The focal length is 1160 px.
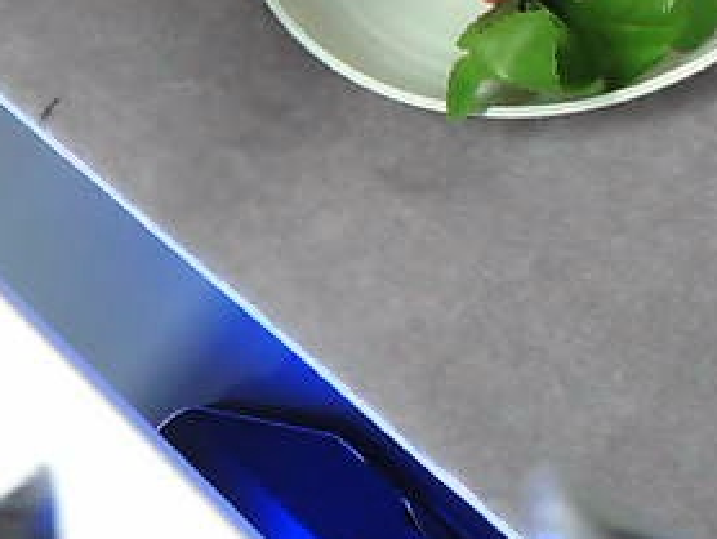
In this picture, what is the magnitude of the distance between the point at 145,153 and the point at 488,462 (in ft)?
0.501

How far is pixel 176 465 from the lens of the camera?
0.364 m

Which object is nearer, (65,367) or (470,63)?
(470,63)

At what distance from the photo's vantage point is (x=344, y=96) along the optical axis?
0.374m

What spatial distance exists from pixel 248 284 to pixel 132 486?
0.073 m

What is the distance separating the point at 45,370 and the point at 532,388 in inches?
6.31

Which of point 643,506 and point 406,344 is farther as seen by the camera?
point 406,344

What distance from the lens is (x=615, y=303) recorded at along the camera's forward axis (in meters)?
0.336

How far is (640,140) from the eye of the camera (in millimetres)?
346

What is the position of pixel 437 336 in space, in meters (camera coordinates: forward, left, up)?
(0.346, -0.023, -0.020)

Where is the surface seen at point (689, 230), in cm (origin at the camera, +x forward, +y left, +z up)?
(33.6, -9.4, 1.1)

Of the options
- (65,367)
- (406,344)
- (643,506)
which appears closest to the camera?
(643,506)

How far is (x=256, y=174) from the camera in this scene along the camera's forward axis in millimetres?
375

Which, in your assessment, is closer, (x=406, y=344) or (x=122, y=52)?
(x=406, y=344)

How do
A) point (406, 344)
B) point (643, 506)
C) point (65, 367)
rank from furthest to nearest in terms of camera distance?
point (65, 367) → point (406, 344) → point (643, 506)

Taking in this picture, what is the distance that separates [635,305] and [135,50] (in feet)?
0.617

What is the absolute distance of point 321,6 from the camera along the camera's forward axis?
1.217 feet

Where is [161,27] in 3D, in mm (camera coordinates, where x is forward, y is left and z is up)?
(397, 68, 83)

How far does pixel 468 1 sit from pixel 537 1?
3.8 cm

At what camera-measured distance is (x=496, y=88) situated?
348 mm

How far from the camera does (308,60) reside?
1.247ft

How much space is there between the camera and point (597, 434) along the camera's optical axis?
0.328 m

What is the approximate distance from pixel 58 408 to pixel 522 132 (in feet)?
0.568
